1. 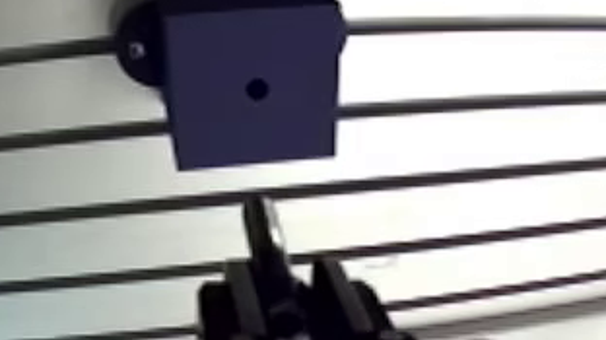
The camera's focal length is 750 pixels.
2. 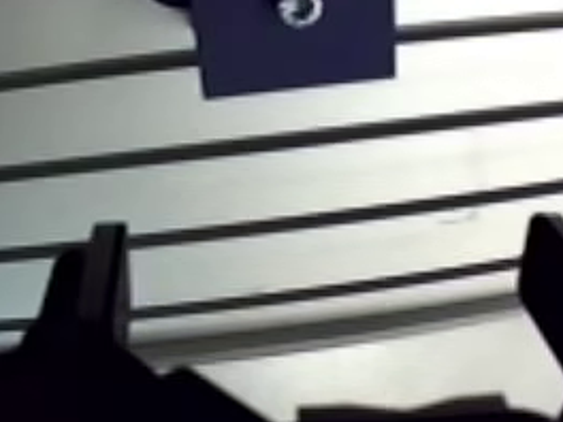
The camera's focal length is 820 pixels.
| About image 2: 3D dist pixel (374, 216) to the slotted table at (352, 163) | 3.9 cm |
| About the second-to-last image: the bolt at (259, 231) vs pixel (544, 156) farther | Pixel (544, 156) |
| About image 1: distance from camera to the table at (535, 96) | 45.1 cm |
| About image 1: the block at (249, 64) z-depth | 31.6 cm |
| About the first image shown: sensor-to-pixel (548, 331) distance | 54.4 cm |
